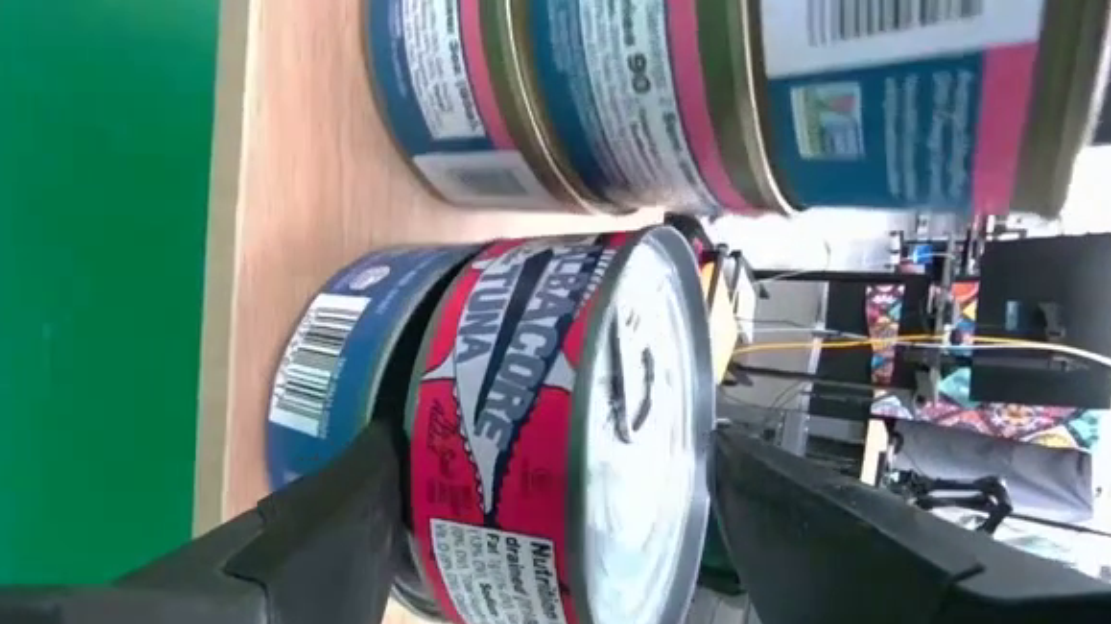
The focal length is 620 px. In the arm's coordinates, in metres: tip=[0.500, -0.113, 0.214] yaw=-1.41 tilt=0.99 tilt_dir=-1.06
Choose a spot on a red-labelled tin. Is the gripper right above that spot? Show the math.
Red-labelled tin: at (559, 452)
Going straight down, the gripper lands at: (82, 374)
Error right in the picture ~ -0.016 m (as if seen from straight overhead; perspective puts the point's pixel right of the landing spot)
Error up in the picture ~ 0.005 m (as if seen from straight overhead; perspective puts the point's pixel below the landing spot)
Picture right, in the arm's axes = (cos(yaw), sin(yaw)) = (cos(-1.41), sin(-1.41)) = (0.160, -0.987)
Picture up, in the arm's axes = (-sin(yaw), cos(yaw)) = (0.987, 0.160)
Move = error right * picture right + error up * picture up = -0.016 * (0.160, -0.987) + 0.005 * (0.987, 0.160) = (0.002, 0.017) m
New position = tip + move = (0.500, -0.113) + (0.002, 0.017) = (0.502, -0.096) m
Distance to move = sqrt(0.002**2 + 0.017**2) = 0.017 m
Lined up (within 0.02 m)? 0.017 < 0.02, so yes
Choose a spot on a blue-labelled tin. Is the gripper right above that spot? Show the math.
Blue-labelled tin: at (334, 344)
Going straight down, the gripper lands at: (82, 374)
Error right in the picture ~ -0.016 m (as if seen from straight overhead; perspective puts the point's pixel right of the landing spot)
Error up in the picture ~ 0.018 m
Picture right, in the arm's axes = (cos(yaw), sin(yaw)) = (cos(-1.41), sin(-1.41)) = (0.160, -0.987)
Picture up, in the arm's axes = (-sin(yaw), cos(yaw)) = (0.987, 0.160)
Move = error right * picture right + error up * picture up = -0.016 * (0.160, -0.987) + 0.018 * (0.987, 0.160) = (0.015, 0.019) m
New position = tip + move = (0.500, -0.113) + (0.015, 0.019) = (0.515, -0.094) m
Distance to move = sqrt(0.015**2 + 0.019**2) = 0.024 m
Lined up (within 0.02 m)? 0.024 >= 0.02, so no
